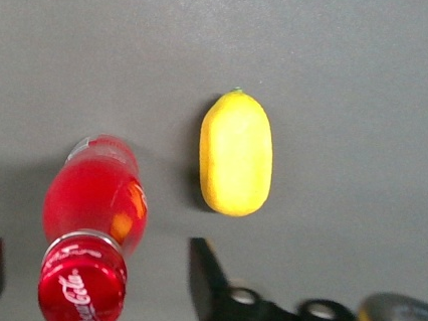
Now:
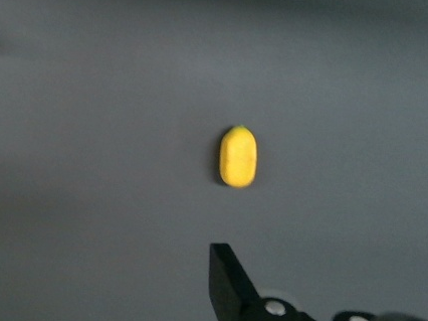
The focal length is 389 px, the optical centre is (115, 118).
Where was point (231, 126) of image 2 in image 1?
[219, 95]
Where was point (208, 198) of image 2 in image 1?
[183, 238]
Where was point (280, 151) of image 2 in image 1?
[317, 140]
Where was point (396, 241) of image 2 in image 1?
out of view
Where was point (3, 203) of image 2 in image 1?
out of view
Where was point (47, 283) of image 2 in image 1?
out of view
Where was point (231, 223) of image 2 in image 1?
hidden
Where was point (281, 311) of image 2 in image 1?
on the gripper
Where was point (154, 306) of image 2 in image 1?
out of view
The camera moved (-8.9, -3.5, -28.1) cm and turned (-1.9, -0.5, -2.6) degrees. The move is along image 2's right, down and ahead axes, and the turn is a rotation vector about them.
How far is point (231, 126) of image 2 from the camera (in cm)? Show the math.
In image 1: (219, 95)
Lens distortion: small
Without the rotation = (219, 95) rotated by (1.9, 0.5, 2.6) degrees = (224, 87)
Disparity in y = 87 − 126 = -39 px
Pixels from centre = 87 − 118 = -31 px
Depth = (focal length × move down − pixels from centre × move ahead) / disparity = (389 × (-3.5) − (-31) × (-28.1)) / (-39) = (-1361.5 − 871.1) / (-39) = -2232.6 / (-39) = 57.2 cm
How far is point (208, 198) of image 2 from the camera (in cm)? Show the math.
In image 1: (183, 238)
Lens distortion: small
Without the rotation = (183, 238) rotated by (1.9, 0.5, 2.6) degrees = (181, 227)
Disparity in y = 227 − 198 = 29 px
Pixels from centre = 227 − 118 = 109 px
Depth = (focal length × move down − pixels from centre × move ahead) / disparity = (389 × (-3.5) − 109 × (-28.1)) / 29 = (-1361.5 − (-3062.9)) / 29 = 1701.4 / 29 = 58.7 cm
